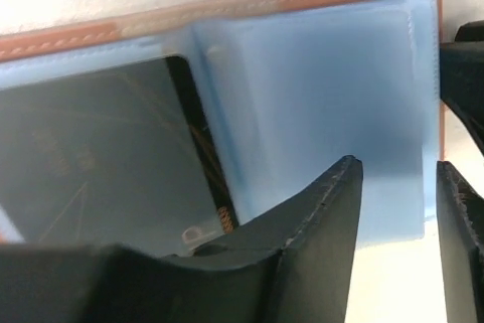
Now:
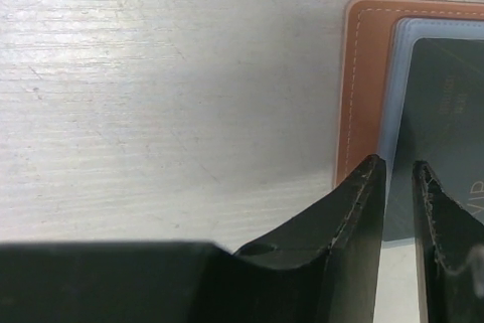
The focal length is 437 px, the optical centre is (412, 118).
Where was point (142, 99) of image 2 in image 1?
out of view
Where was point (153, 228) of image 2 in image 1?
out of view
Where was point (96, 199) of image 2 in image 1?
out of view
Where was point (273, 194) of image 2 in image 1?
out of view
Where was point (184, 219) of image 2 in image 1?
out of view
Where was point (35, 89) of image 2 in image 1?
out of view
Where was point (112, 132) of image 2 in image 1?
out of view
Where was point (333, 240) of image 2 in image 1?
on the gripper
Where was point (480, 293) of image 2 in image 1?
on the gripper
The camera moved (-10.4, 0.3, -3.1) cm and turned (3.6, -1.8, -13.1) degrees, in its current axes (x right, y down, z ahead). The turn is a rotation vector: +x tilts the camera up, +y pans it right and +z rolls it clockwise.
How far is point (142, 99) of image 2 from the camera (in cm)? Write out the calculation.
Same point in image 1: out of view, so can't triangulate
Estimated depth ≈ 12.5 cm
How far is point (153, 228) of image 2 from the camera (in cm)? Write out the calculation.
Same point in image 1: out of view, so can't triangulate
Estimated depth ≈ 14.7 cm
